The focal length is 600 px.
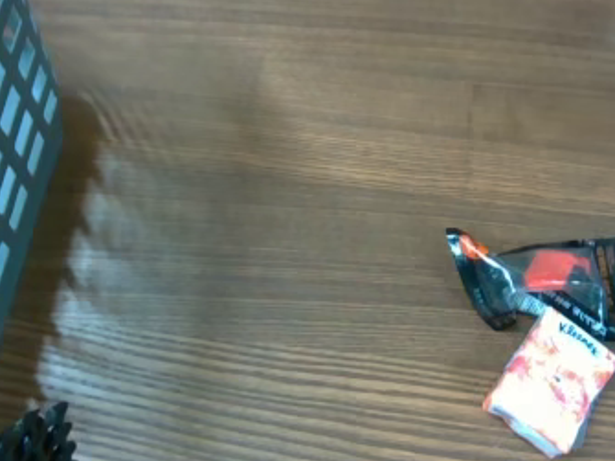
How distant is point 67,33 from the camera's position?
1.560 ft

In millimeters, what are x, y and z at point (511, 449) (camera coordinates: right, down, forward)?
(124, 133, 351)

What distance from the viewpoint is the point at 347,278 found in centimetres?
39.6

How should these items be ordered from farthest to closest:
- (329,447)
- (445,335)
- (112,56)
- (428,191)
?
(112,56), (428,191), (445,335), (329,447)

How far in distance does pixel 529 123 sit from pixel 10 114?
348 millimetres

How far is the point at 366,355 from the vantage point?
37.5 cm

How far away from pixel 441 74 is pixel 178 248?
0.788 ft

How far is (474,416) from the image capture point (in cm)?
36.0

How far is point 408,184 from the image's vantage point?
0.42 m

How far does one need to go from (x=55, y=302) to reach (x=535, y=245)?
31.8 centimetres

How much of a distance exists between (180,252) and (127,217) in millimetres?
45

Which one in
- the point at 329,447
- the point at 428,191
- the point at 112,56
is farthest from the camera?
the point at 112,56

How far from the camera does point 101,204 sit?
417mm

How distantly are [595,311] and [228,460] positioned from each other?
24.5cm

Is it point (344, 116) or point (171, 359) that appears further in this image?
point (344, 116)

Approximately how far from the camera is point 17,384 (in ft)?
1.21

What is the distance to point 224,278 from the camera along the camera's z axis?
0.40 metres

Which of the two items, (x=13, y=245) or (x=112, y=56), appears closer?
(x=13, y=245)

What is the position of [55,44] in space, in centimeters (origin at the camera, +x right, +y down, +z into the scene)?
(-19.0, -14.1, 47.1)

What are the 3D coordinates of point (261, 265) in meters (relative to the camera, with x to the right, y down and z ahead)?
(-0.030, 0.023, 0.399)

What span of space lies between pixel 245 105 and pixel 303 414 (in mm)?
227

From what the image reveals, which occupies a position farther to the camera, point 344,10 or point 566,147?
point 344,10

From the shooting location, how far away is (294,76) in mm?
460
